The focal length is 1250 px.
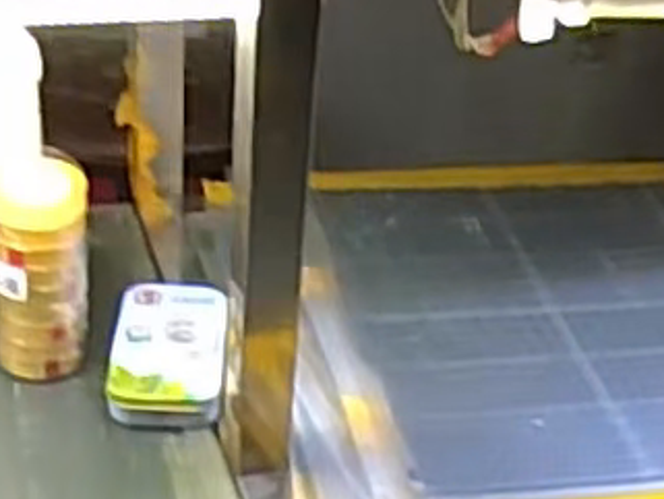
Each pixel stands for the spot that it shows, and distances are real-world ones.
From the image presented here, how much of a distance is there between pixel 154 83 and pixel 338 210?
0.152 m

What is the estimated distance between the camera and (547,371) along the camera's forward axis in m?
0.759

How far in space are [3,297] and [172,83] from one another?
0.687ft

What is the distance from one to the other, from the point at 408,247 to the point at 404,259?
0.016 m

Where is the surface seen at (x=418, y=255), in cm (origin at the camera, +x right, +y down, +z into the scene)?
(6.1, 0.5, 85.9)

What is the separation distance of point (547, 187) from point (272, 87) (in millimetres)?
446

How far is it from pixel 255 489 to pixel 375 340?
0.483 feet

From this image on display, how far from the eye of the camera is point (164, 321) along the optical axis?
0.724 meters

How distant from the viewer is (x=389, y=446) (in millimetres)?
681

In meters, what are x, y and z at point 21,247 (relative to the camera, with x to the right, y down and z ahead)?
(-0.163, 0.000, 0.675)

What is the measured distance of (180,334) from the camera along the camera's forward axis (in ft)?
2.353

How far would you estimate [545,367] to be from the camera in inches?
30.00

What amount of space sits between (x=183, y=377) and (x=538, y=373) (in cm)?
21.8

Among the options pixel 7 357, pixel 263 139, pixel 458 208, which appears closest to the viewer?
pixel 263 139

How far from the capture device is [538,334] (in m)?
0.792

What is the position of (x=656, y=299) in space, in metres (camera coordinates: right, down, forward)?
(0.221, 0.034, 0.835)

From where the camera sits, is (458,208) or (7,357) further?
(458,208)

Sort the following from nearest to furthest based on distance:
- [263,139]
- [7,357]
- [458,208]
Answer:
[263,139] < [7,357] < [458,208]

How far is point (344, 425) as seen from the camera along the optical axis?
696 millimetres

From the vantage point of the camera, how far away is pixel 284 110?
56.3cm

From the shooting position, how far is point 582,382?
29.56 inches

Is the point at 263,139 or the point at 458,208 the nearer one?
the point at 263,139
